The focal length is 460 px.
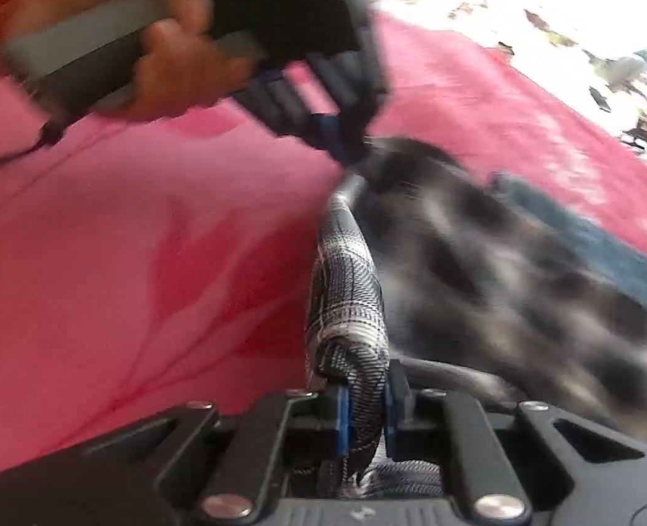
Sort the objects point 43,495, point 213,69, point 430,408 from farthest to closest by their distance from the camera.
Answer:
point 213,69 → point 430,408 → point 43,495

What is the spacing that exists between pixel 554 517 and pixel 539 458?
0.066 feet

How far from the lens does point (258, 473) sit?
2.65 inches

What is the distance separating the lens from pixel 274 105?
0.832ft

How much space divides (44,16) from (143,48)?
0.060 metres

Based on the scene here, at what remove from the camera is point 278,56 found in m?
0.212

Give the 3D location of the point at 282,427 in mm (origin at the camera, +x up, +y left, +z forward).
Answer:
(-31, 8, 85)

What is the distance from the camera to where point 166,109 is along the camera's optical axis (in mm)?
201

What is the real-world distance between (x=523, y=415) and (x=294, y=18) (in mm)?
193

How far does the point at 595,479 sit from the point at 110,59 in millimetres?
212

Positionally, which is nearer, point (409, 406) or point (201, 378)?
point (409, 406)

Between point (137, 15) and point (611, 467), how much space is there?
0.223 meters

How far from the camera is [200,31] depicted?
187 mm

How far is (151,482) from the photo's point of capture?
0.208ft

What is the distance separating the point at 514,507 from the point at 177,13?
0.214m

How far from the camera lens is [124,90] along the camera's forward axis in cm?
18.4

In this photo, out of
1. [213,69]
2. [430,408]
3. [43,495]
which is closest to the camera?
[43,495]

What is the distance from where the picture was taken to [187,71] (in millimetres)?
192

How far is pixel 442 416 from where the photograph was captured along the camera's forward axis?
9.0 centimetres

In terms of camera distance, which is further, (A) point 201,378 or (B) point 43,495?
(A) point 201,378

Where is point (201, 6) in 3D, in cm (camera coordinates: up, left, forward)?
(11.6, 5.7, 18.1)

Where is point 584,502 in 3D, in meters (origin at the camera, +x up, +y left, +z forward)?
(-0.034, -0.037, 0.052)
